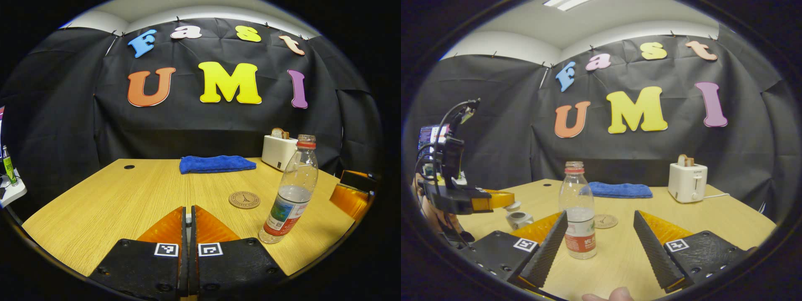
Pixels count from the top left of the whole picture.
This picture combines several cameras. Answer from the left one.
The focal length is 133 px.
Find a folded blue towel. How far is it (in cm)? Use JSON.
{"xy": [217, 164], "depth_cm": 55.9}
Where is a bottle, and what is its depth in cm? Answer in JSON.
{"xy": [291, 192], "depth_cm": 12.8}
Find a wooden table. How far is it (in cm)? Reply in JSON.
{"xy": [107, 204], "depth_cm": 28.6}
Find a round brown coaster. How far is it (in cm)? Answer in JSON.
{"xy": [244, 200], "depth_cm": 32.5}
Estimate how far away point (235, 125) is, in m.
0.670
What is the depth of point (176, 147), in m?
0.734
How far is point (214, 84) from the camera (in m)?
0.643
